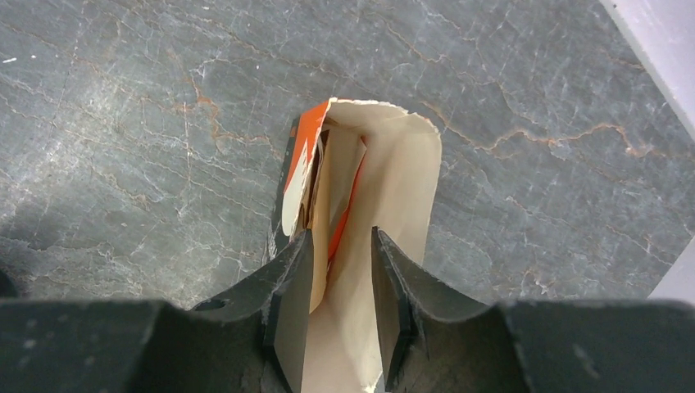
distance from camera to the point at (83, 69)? Around 23.1 cm.
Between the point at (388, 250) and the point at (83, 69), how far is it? Roughly 24.1 cm in a straight line.
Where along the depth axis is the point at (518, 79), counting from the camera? I'd say 31.0 cm.
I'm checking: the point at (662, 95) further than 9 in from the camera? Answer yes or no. Yes
